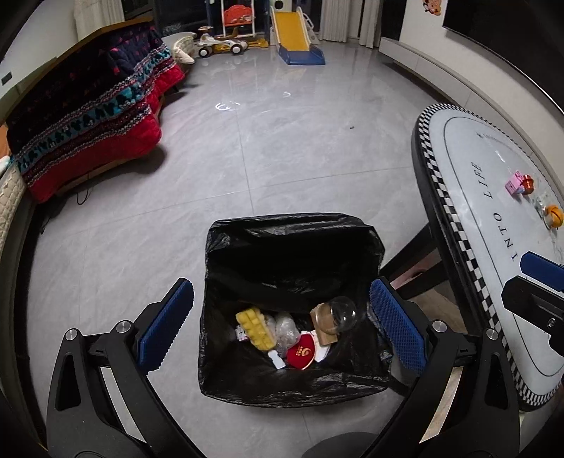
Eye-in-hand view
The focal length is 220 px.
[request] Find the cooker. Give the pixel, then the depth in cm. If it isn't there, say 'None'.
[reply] None
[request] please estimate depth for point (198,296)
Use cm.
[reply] 54.9
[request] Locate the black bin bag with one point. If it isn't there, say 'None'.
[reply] (292,254)
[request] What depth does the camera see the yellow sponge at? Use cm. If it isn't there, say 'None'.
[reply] 41.8
